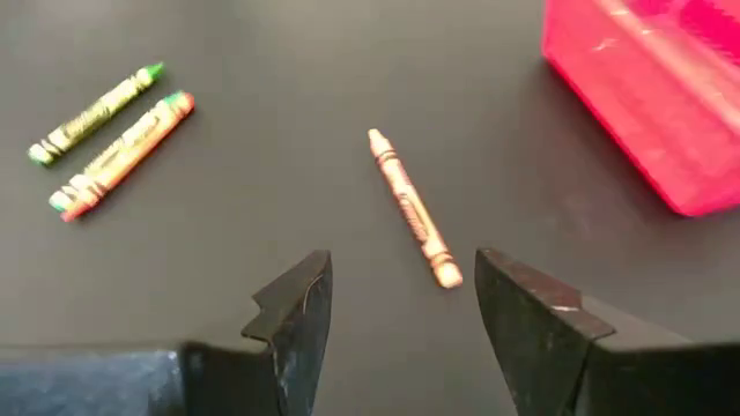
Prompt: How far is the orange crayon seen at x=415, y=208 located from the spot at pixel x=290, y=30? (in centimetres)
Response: ~17.0 cm

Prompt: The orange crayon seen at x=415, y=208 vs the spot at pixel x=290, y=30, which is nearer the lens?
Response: The orange crayon seen at x=415, y=208

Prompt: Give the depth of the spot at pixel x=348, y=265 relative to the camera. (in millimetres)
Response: ~168 mm

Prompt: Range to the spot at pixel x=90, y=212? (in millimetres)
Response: ~191 mm

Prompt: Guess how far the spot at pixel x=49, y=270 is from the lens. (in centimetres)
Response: ~17.5 cm

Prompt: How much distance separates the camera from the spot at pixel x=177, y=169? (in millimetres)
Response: ~202 mm

